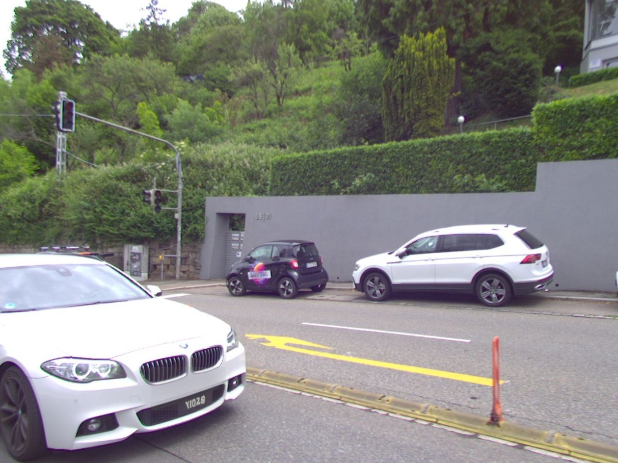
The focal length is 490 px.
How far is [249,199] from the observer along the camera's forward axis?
1848 centimetres

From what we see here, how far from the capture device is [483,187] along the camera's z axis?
13532mm

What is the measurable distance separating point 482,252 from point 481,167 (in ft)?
14.1

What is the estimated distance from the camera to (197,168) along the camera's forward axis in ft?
69.4

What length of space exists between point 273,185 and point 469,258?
12.4 meters

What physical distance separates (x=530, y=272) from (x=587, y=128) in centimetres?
475

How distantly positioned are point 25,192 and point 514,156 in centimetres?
2220

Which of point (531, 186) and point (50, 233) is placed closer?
point (531, 186)

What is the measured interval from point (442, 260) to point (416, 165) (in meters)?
4.93

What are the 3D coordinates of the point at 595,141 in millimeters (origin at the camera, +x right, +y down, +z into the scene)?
(7082, -2164, 12114)

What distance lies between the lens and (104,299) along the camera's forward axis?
537 cm

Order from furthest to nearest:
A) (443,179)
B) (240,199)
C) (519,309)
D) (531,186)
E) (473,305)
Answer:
(240,199) > (443,179) > (531,186) > (473,305) > (519,309)

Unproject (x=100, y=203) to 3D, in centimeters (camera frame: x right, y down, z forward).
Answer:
(-883, -113, 2092)

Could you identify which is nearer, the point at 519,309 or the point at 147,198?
the point at 519,309

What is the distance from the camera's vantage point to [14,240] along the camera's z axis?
79.0ft

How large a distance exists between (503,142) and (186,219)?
1226 centimetres

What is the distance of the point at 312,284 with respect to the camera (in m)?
13.4

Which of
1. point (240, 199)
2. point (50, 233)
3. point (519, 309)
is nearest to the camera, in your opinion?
point (519, 309)

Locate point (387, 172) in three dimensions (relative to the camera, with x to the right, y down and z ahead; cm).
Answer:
(252, -181, 1567)

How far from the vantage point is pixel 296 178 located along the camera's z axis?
1790 centimetres

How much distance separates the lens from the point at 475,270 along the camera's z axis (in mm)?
10431

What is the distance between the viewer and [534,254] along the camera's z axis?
32.5 ft

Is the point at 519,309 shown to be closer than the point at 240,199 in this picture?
Yes
